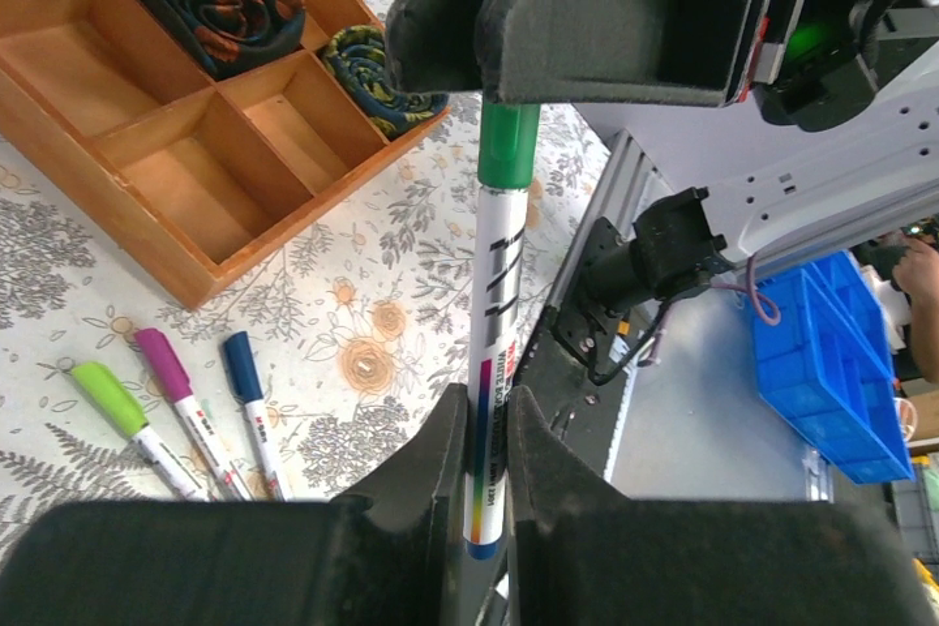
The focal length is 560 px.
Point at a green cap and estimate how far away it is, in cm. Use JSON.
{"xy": [93, 374], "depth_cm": 27.1}
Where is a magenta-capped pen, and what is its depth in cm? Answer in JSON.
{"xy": [154, 344], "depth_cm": 29.4}
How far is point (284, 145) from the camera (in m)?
0.401
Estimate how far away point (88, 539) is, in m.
0.032
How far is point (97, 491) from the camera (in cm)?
26.3
